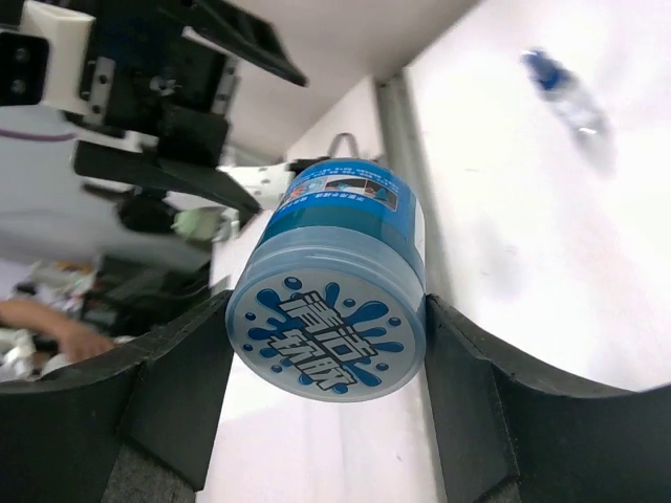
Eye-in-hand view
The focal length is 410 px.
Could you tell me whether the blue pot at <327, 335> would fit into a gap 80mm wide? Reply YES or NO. YES
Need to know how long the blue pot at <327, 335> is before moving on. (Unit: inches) 3.5in
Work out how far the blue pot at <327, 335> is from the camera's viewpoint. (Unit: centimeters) 12.7cm
